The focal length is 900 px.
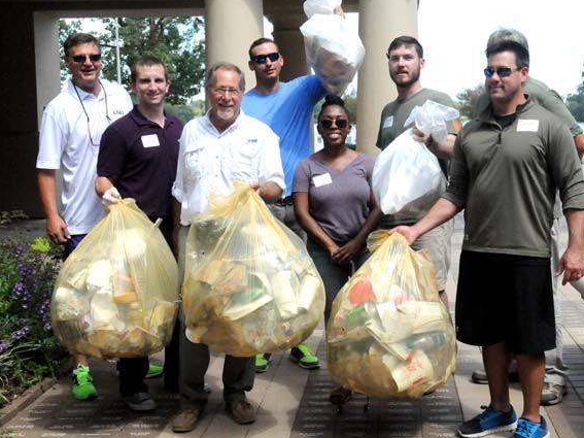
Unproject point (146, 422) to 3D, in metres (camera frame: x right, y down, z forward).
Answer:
(-0.75, 1.05, 4.70)

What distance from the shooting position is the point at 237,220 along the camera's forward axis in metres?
4.17

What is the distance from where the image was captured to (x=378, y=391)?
4.08 m

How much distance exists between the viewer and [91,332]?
421 centimetres

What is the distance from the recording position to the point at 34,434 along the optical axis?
453cm

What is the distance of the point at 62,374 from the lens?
18.4 ft

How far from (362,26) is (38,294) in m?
3.73

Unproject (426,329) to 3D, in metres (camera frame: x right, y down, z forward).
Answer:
(0.61, 0.50, 4.09)

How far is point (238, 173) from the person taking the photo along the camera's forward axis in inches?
178

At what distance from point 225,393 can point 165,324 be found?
0.59 meters

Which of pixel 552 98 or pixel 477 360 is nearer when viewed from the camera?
pixel 552 98

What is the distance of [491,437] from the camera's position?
14.2 ft

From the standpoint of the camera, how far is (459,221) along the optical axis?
14601 millimetres

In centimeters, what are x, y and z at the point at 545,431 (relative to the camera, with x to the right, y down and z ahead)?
(119, 100, 424)

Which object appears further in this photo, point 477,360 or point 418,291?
point 477,360

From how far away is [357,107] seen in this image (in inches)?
317

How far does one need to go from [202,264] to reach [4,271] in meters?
2.25

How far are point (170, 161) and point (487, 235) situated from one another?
179cm

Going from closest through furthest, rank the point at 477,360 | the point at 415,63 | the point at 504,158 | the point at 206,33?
the point at 504,158 < the point at 415,63 < the point at 477,360 < the point at 206,33

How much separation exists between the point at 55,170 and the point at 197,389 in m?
1.48

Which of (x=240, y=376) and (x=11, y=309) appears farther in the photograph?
(x=11, y=309)

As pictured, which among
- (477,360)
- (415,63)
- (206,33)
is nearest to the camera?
(415,63)

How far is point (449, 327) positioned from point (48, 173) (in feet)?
7.74
